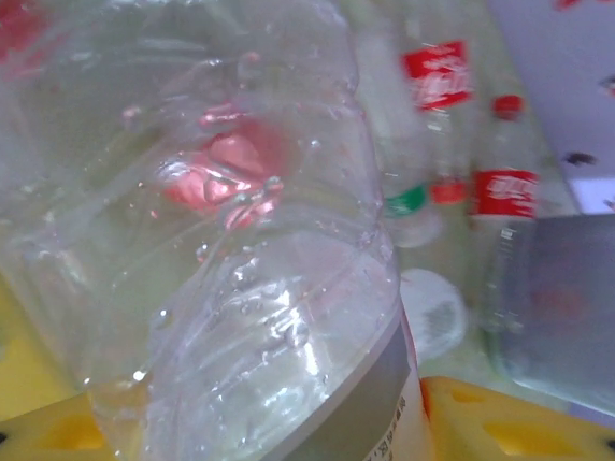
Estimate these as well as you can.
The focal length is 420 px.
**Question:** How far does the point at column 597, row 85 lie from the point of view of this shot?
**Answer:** 538 mm

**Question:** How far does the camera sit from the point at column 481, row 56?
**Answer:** 478 mm

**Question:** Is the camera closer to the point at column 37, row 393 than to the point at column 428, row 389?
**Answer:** no

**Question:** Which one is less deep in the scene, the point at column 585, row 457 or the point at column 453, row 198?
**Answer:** the point at column 585, row 457

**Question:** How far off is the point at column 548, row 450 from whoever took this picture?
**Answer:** 70 mm

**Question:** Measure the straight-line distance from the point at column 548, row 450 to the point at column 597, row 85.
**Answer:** 610 mm

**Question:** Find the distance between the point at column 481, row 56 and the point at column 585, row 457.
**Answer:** 498 mm

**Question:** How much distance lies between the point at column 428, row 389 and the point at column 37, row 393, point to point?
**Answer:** 185 mm

